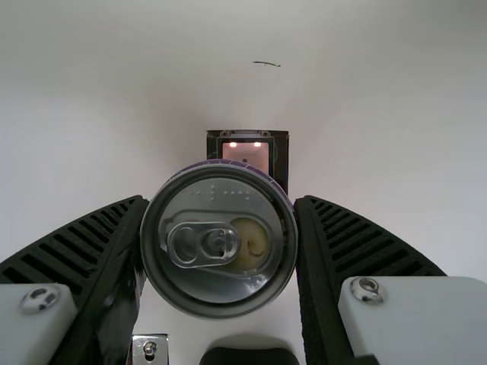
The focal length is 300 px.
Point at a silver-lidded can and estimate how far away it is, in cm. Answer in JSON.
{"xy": [218, 231], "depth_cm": 10.0}
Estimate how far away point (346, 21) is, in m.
0.250
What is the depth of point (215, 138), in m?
0.257
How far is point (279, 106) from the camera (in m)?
0.255
